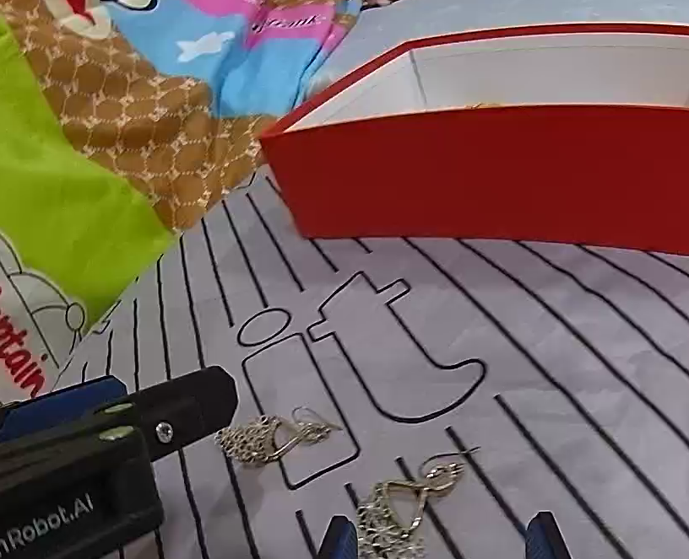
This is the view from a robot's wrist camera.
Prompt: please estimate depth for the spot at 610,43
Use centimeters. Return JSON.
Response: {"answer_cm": 29.6}

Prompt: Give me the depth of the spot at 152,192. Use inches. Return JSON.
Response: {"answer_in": 17.1}

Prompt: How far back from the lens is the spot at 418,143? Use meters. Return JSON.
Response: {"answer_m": 0.220}

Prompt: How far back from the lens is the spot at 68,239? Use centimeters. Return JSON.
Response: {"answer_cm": 33.6}

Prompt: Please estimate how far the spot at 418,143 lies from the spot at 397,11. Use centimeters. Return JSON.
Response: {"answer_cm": 62.2}

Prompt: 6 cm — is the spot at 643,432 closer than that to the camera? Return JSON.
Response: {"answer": false}

